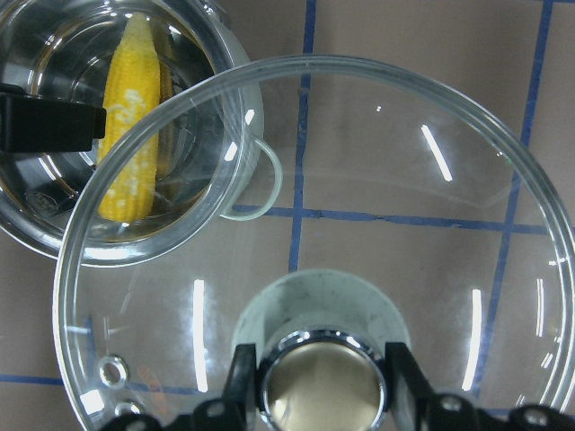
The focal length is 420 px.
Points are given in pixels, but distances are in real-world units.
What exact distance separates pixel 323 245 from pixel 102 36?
0.997 ft

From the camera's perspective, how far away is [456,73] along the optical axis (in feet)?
1.409

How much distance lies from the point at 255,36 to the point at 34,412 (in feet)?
1.768

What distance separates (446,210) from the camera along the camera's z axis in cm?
45.8

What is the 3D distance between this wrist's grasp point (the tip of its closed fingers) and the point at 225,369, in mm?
259

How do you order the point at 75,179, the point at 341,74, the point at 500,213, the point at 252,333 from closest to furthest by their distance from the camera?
1. the point at 252,333
2. the point at 341,74
3. the point at 75,179
4. the point at 500,213

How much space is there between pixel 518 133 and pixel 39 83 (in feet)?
1.573

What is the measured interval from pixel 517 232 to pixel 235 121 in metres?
0.341

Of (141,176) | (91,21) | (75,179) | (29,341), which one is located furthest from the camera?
(29,341)

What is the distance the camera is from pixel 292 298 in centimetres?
15.1

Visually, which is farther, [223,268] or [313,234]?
[313,234]

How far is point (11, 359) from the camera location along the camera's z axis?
0.515 metres

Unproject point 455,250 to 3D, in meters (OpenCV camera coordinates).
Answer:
(0.184, 0.042, 0.469)

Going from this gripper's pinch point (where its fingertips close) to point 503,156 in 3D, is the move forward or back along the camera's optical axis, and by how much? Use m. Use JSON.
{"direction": "forward", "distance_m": 0.030}

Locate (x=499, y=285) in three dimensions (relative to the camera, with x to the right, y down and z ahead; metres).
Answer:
(0.234, 0.083, 0.469)

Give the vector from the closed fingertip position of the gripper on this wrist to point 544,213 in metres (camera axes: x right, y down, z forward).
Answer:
(0.103, -0.060, 0.028)

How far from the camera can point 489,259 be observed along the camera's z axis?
18.39 inches

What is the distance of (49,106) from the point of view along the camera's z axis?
0.216 m

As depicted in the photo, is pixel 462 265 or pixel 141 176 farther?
pixel 462 265

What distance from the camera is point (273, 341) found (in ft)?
0.456

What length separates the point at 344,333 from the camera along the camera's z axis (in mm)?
135

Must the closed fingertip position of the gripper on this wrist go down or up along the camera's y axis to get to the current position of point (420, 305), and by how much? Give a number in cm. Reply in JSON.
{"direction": "down", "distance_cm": 4.8}

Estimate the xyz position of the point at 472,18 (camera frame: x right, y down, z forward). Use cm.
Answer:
(18.1, -19.6, 41.8)

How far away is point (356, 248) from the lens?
472 millimetres

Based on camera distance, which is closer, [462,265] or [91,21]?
[91,21]

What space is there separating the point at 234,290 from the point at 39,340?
0.906 feet
